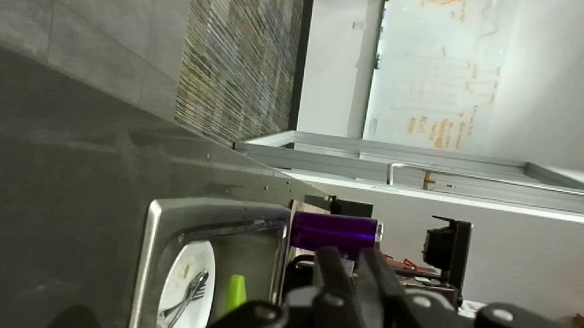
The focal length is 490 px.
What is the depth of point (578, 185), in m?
3.713
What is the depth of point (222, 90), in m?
2.901
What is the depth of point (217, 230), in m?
0.458
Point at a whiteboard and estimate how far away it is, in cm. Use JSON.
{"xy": [443, 28], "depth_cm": 476.1}
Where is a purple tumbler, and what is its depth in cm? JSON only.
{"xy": [347, 232], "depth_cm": 86.3}
